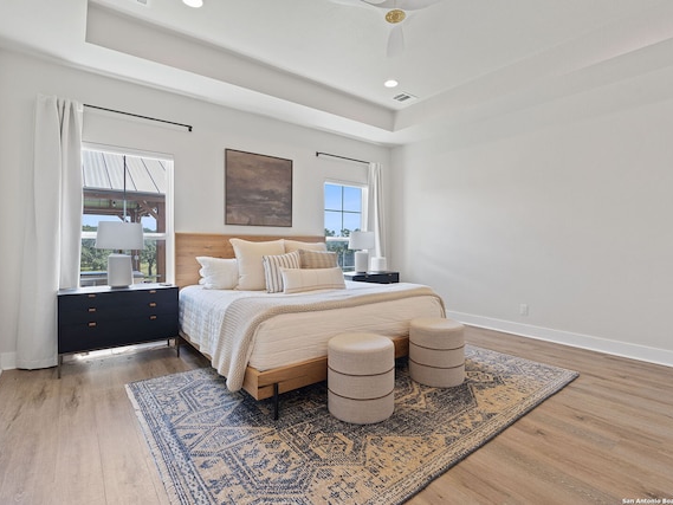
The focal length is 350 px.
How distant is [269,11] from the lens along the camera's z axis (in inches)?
108

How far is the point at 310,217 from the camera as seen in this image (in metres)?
4.95

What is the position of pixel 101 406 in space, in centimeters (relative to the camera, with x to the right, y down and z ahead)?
(-159, 104, 241)

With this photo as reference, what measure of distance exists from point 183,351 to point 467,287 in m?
3.66

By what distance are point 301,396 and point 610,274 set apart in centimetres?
339

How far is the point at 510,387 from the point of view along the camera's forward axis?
2.67m

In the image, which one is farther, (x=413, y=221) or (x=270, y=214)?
(x=413, y=221)

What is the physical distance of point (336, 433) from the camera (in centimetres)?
203

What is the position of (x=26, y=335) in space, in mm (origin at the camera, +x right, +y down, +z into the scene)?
(-2619, 701, 3021)

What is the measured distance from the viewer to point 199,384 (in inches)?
108

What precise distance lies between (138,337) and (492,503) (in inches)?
119

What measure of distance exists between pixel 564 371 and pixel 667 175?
2.12 m

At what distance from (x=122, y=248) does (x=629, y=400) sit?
13.8 ft

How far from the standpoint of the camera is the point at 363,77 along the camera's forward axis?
3.82 m

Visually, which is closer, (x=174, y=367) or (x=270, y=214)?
(x=174, y=367)

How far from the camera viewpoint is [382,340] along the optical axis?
7.62 feet

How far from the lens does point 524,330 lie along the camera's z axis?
422 cm

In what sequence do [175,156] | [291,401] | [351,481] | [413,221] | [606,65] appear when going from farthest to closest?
[413,221]
[175,156]
[606,65]
[291,401]
[351,481]

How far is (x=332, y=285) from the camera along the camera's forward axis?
336 cm

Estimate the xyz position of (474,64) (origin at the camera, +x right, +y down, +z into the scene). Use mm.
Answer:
(1405, -1903, 3487)

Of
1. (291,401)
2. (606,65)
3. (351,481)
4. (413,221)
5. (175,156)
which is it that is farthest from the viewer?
(413,221)

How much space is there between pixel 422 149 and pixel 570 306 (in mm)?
2993

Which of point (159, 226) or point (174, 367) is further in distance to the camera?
point (159, 226)
